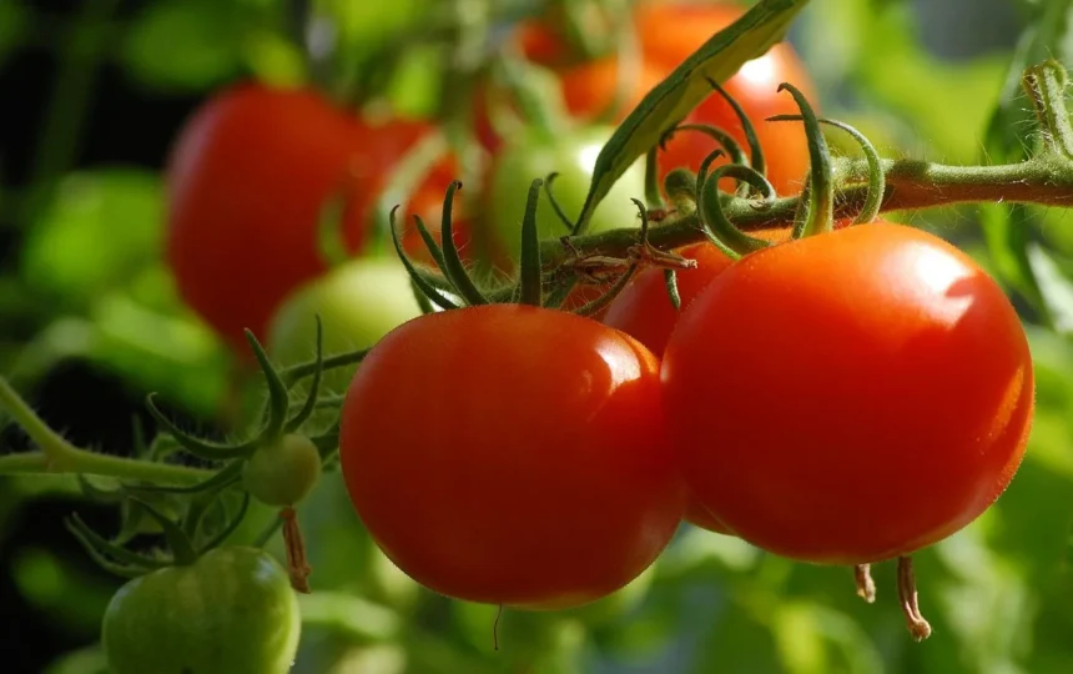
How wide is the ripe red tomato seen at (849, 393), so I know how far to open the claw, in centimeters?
6.4 centimeters
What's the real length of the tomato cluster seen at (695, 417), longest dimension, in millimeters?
123 millimeters
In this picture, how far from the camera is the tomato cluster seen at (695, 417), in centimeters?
39.3 centimeters
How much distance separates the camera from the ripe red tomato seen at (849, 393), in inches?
15.0 inches
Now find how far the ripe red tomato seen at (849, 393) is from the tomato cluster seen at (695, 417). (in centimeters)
2.8 centimeters
